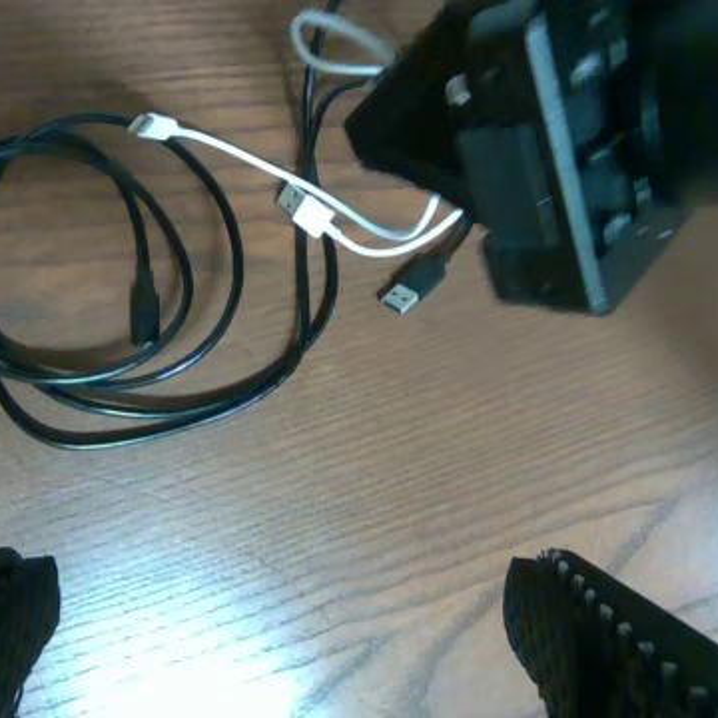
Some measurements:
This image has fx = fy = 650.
The loose plug located at (403,296) closer than 10 centimeters to the fingertips?
no
